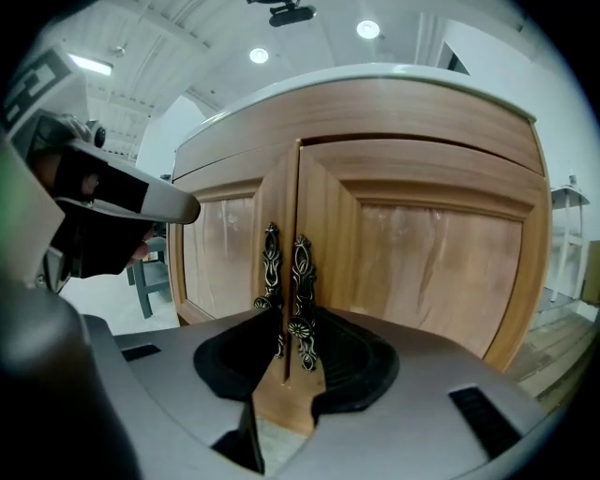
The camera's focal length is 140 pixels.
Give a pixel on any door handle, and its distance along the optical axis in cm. <300, 281>, 9 centimeters
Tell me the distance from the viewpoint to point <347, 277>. 9 centimeters
